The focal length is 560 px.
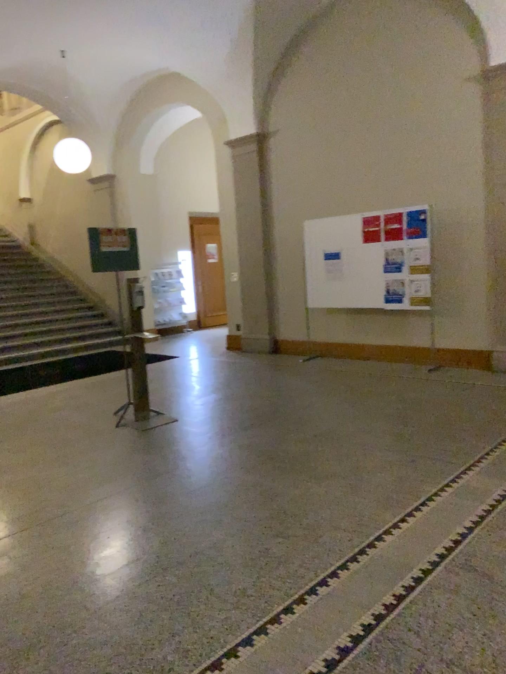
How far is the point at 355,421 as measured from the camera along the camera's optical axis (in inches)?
186

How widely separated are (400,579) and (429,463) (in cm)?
137

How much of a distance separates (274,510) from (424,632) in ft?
3.93

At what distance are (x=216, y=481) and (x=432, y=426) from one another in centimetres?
182

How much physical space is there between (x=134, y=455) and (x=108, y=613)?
6.46 feet

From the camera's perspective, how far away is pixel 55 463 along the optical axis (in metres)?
4.18

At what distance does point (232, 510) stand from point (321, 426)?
5.37 ft

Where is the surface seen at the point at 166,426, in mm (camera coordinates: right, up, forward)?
(-751, -848, 4918)

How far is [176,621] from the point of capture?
2.22m

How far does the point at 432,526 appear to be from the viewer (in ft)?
9.15

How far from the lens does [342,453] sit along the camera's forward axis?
4.01m

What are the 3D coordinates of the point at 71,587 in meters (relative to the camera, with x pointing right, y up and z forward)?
(-0.81, -1.15, 2.52)

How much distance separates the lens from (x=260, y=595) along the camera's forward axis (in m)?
2.36

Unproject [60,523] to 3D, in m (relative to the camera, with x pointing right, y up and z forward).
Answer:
(-1.07, -1.09, 3.16)

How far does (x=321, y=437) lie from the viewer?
4.39 meters

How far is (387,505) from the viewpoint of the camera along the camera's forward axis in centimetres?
311

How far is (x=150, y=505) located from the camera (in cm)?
332
